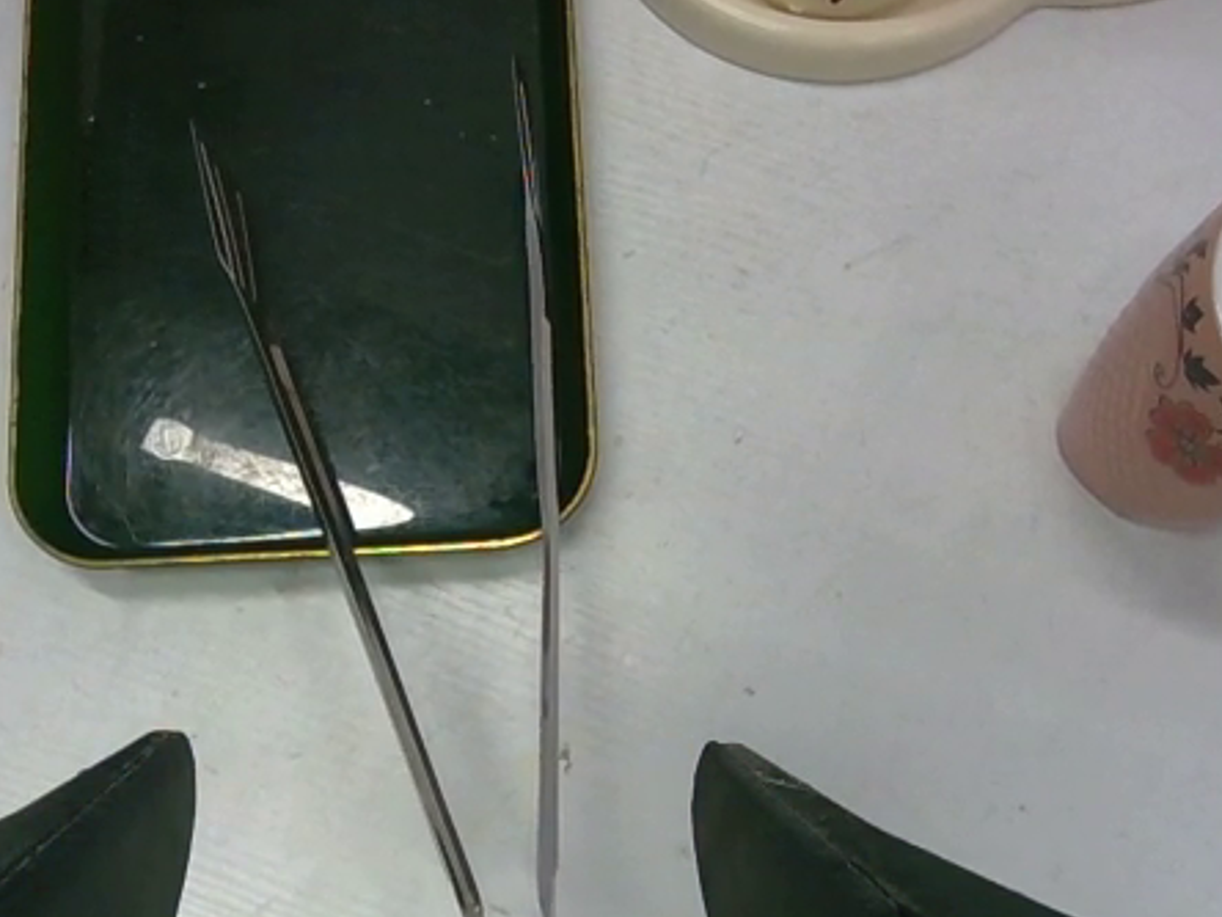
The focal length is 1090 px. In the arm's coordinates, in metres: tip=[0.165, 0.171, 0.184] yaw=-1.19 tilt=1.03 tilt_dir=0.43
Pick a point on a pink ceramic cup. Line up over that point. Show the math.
Pink ceramic cup: pixel (1204, 419)
Where the gripper would land: (503, 783)
Error right in the picture: about 0.169 m
Error up in the picture: about 0.083 m
Picture right, in the arm's axes = (cos(yaw), sin(yaw)) = (cos(-1.19), sin(-1.19)) = (0.372, -0.928)
Picture up, in the arm's axes = (-sin(yaw), cos(yaw)) = (0.928, 0.372)
Move = error right * picture right + error up * picture up = 0.169 * (0.372, -0.928) + 0.083 * (0.928, 0.372) = (0.140, -0.126) m
New position = tip + move = (0.165, 0.171) + (0.140, -0.126) = (0.305, 0.045) m
Length of the move = sqrt(0.140^2 + (-0.126)^2) = 0.188 m
Lined up already (within 0.02 m)? 0.188 >= 0.02, so no
